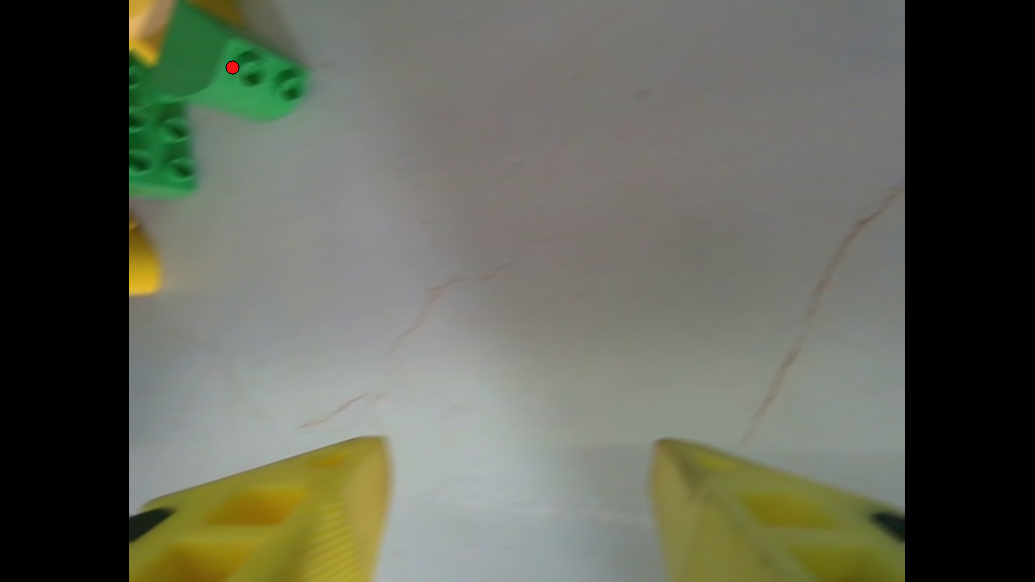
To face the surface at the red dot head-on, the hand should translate 9.1 centimetres to the left and 6.8 centimetres up.
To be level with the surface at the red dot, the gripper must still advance 9.5 centimetres.
